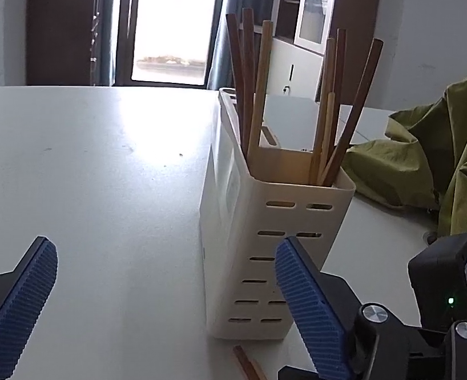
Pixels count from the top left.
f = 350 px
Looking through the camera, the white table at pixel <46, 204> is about 15.8 inches away.
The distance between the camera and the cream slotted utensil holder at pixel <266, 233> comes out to 9.2 inches.
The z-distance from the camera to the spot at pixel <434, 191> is 20.8 inches.
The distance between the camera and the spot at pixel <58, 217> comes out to 15.2 inches.
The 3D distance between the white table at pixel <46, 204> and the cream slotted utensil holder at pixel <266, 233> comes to 12.1 inches.
